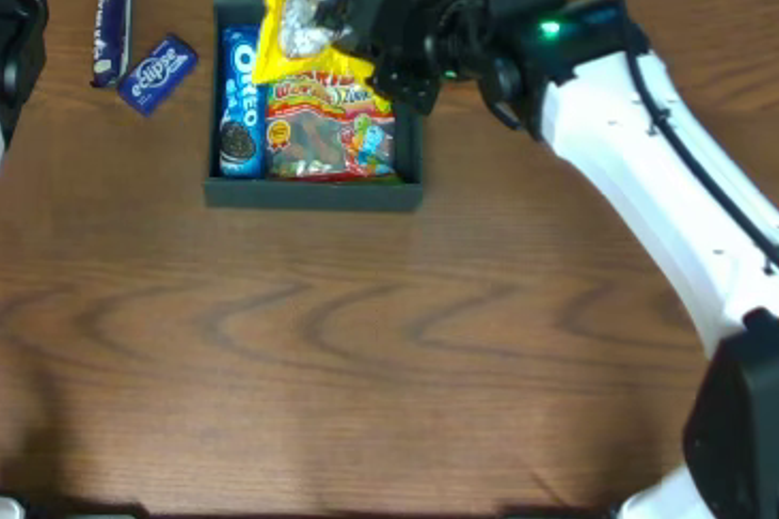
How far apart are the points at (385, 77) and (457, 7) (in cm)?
7.3
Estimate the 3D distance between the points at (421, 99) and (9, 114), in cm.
31.8
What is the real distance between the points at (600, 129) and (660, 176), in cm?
4.4
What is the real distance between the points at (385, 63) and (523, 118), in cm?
13.9
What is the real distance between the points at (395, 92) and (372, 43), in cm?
4.1
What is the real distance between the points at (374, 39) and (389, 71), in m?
0.031
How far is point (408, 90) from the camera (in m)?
0.722
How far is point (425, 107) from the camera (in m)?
0.734
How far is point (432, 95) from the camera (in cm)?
73.7
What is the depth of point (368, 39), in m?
0.721
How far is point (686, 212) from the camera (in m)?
0.478
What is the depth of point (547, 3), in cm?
61.6
